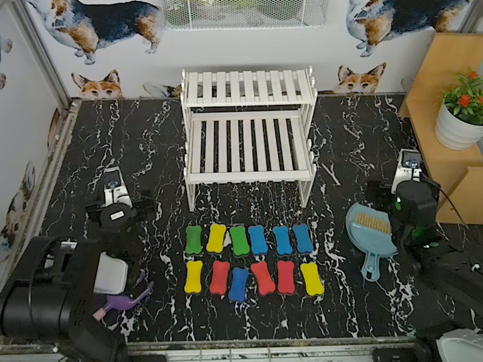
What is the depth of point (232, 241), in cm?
93.0
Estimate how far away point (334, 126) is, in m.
1.173
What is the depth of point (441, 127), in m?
0.989
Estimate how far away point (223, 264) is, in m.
0.877
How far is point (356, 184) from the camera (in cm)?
103.9
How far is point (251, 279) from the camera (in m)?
0.875
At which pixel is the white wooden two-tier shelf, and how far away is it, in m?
(253, 127), 0.997 m
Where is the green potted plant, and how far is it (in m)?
(469, 97), 0.913 m
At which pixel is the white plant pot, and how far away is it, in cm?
(455, 133), 96.3 cm
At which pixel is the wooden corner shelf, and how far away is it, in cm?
(465, 191), 85.2 cm
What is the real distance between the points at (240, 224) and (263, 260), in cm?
10.5
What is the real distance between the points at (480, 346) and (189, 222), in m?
0.624
